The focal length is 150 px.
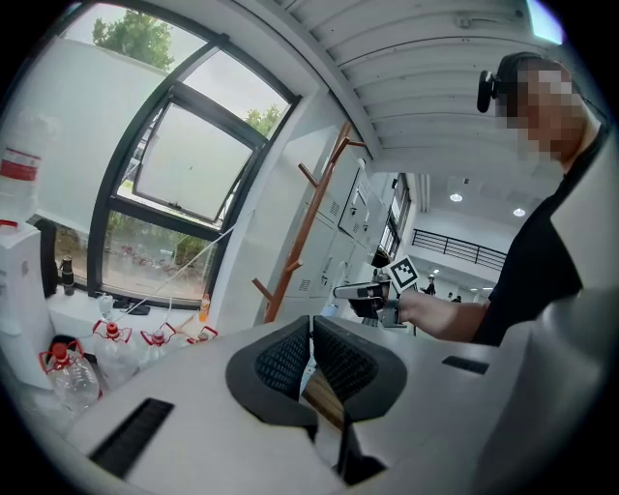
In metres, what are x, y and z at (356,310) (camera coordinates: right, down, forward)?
(0.114, 0.166, 0.344)

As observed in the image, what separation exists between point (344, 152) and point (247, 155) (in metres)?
0.876

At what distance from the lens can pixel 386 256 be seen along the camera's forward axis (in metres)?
2.731

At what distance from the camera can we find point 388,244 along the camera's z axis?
4.435m

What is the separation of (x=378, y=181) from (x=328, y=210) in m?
1.967

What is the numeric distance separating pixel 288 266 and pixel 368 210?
35.79 inches

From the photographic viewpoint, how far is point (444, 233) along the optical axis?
5309mm

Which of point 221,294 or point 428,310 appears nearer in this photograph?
point 428,310

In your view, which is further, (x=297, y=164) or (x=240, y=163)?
(x=240, y=163)

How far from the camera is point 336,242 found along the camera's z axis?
2.930 ft

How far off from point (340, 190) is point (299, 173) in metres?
0.259

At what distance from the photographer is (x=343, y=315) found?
1.290m

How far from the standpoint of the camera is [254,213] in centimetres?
90.0

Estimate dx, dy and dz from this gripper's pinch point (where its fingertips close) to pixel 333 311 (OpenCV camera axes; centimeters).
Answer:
(4.7, 11.3, 23.5)

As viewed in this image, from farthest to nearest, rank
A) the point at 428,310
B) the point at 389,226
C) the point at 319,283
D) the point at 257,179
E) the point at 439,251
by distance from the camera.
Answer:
the point at 439,251
the point at 389,226
the point at 257,179
the point at 319,283
the point at 428,310

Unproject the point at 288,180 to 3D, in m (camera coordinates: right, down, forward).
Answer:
(-0.122, -0.353, 0.744)

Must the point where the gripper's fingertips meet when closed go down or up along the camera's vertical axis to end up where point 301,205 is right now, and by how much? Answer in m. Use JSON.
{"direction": "up", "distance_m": 0.232}

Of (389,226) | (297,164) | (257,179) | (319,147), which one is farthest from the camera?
(389,226)

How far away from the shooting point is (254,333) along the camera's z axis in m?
0.073

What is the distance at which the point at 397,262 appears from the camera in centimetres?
30.1

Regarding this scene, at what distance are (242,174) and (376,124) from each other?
174.7 cm

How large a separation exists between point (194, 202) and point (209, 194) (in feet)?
0.456

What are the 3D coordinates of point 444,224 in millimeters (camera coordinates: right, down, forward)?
(6161, -965, 5350)

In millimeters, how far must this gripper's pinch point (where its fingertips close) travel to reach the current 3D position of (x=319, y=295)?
863

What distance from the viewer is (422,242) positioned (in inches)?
234.69

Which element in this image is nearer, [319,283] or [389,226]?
[319,283]

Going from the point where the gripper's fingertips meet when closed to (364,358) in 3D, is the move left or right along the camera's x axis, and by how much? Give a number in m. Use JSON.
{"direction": "right", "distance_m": 0.017}
